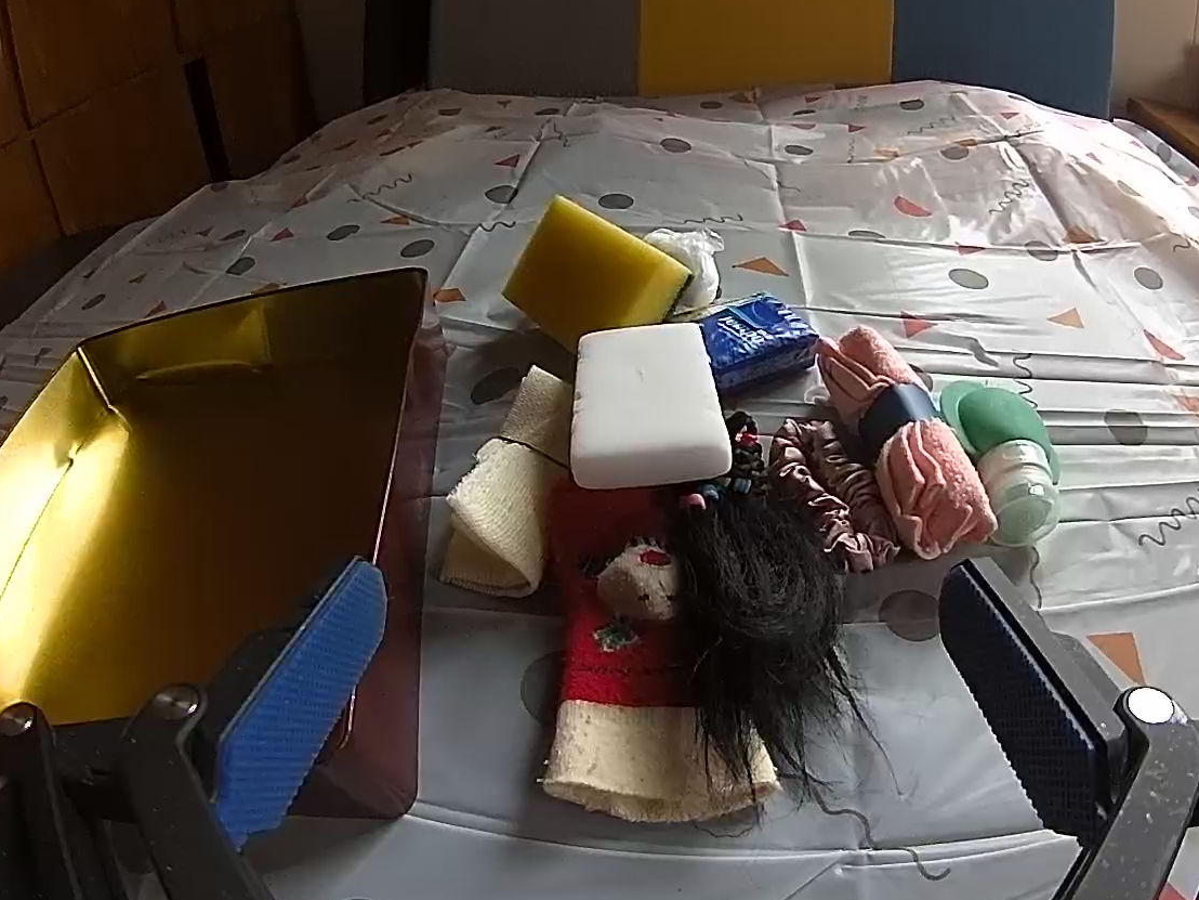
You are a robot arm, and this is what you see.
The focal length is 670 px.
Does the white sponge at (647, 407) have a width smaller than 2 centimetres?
nope
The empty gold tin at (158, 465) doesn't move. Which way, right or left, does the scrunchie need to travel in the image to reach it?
left
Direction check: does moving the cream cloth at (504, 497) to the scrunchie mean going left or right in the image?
right
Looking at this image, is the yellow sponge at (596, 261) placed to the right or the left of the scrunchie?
left
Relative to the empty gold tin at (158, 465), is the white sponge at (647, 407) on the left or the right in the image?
right
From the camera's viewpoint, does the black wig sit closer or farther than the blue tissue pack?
closer
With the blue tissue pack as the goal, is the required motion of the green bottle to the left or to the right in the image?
left
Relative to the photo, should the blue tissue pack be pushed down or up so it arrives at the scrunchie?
down
